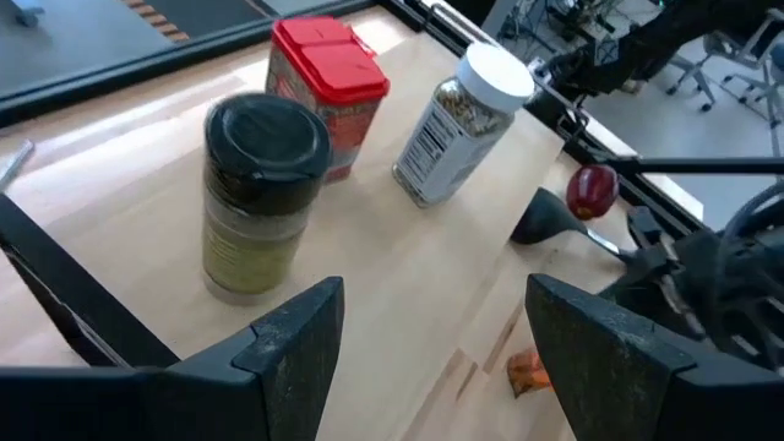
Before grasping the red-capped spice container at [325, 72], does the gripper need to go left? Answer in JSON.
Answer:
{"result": true}
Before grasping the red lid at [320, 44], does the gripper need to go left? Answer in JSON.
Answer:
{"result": true}
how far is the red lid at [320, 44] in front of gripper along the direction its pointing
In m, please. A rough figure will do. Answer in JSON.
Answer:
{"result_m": 0.14}
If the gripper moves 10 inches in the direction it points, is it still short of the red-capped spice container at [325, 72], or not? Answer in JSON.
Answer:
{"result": false}
